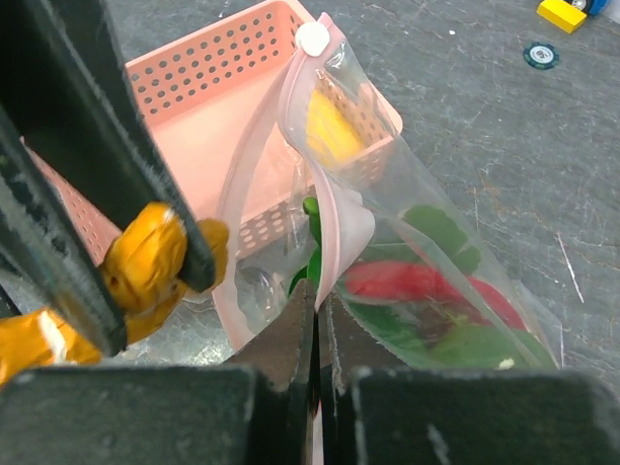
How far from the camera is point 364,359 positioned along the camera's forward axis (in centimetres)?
8.1

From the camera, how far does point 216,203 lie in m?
0.440

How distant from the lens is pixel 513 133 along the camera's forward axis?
0.461 meters

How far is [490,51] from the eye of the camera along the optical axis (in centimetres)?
50.9

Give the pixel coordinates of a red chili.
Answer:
(401, 282)

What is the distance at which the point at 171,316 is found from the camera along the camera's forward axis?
400 mm

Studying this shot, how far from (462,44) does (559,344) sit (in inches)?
13.97

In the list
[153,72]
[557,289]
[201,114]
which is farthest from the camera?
[201,114]

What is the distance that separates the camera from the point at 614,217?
416 mm

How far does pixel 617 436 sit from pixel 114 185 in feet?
0.327

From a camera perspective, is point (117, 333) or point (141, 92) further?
point (141, 92)

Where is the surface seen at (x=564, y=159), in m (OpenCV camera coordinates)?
(0.264, -0.075, 0.444)

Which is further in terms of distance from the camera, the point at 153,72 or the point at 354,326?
the point at 153,72

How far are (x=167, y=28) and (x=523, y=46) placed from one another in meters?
0.433

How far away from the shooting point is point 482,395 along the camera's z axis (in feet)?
0.105

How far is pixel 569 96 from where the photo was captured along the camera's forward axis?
1.564 feet

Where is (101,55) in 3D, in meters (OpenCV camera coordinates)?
(-0.043, -0.037, 0.092)

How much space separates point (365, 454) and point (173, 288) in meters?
0.083
